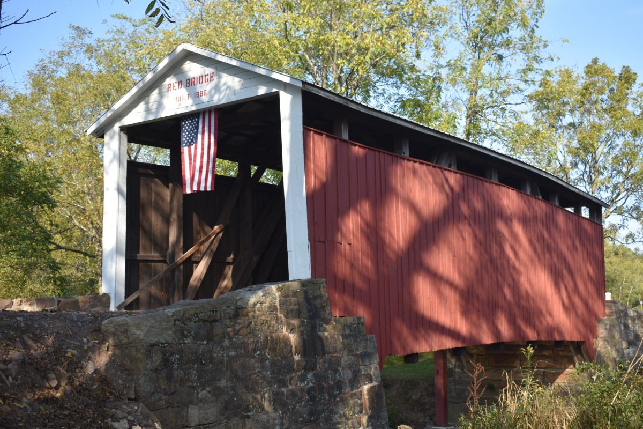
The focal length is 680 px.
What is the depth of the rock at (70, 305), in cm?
825.8
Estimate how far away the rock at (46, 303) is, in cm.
798.0
